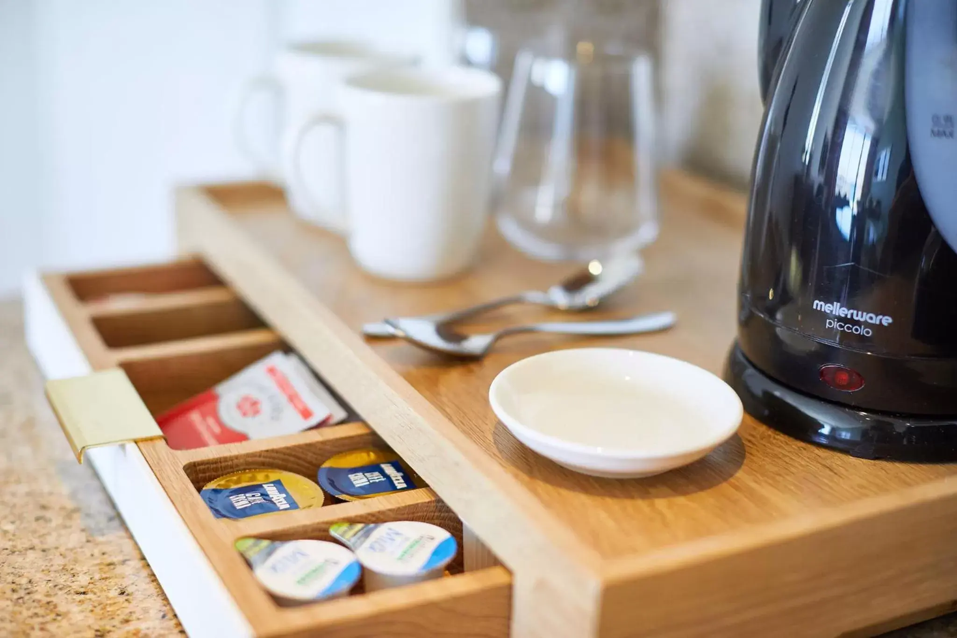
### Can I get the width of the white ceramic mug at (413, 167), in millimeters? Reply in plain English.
To grasp the white ceramic mug at (413, 167), the gripper must open about 89mm.

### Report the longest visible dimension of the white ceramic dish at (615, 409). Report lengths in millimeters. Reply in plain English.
Taking its longest dimension, the white ceramic dish at (615, 409) measures about 94mm.

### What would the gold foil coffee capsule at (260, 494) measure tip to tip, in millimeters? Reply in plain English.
Based on the photo, the length of the gold foil coffee capsule at (260, 494) is estimated at 47mm.

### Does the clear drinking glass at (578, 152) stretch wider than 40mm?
Yes.

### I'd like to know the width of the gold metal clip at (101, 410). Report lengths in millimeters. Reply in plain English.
The breadth of the gold metal clip at (101, 410) is about 47mm.

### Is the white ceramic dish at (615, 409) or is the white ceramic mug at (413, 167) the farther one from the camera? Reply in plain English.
Between the white ceramic dish at (615, 409) and the white ceramic mug at (413, 167), the more distant from the lens is the white ceramic mug.

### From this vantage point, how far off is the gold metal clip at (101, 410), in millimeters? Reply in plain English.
The camera depth at the gold metal clip at (101, 410) is 614mm.

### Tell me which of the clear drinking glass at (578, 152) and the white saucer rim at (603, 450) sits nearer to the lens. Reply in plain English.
Of the clear drinking glass at (578, 152) and the white saucer rim at (603, 450), the one in front from the camera's view is the white saucer rim.

